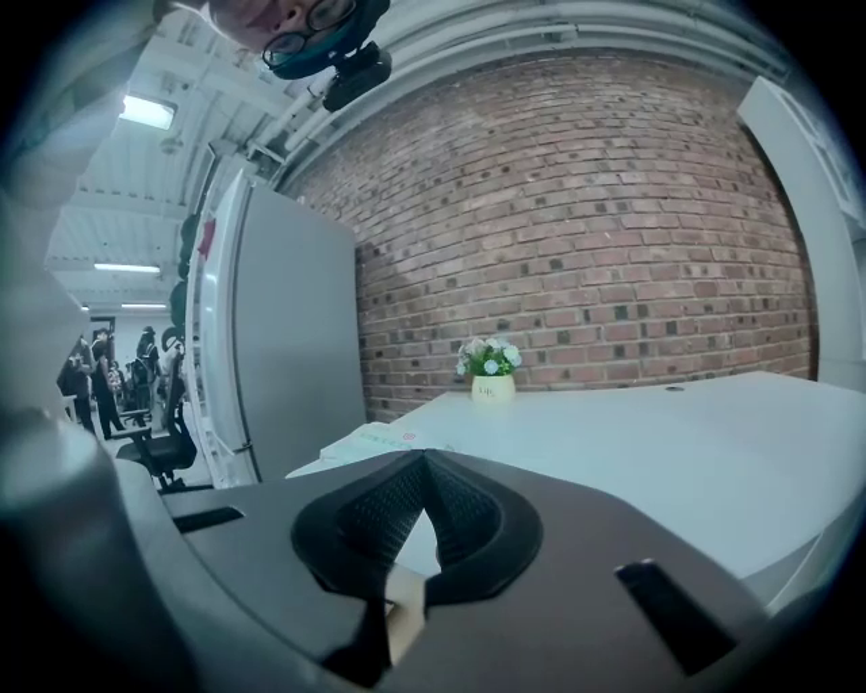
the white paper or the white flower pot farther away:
white flower pot
